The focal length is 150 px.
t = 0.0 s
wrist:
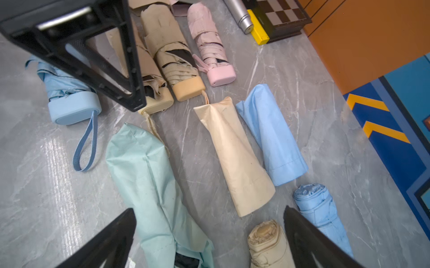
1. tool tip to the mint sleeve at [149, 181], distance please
109 mm
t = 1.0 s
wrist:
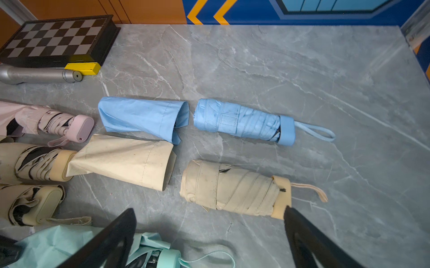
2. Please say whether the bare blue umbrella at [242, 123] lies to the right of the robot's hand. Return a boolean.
true
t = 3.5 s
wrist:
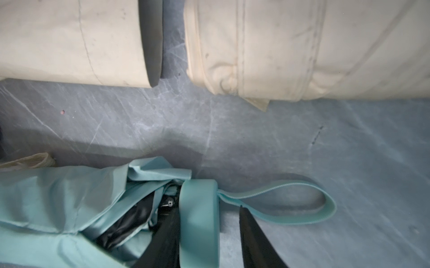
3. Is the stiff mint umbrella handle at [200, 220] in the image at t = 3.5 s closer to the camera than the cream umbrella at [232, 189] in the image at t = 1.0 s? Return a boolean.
true
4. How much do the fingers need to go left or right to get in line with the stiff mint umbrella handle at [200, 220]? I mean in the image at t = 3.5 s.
6 mm left
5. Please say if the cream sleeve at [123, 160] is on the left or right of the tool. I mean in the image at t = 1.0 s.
left
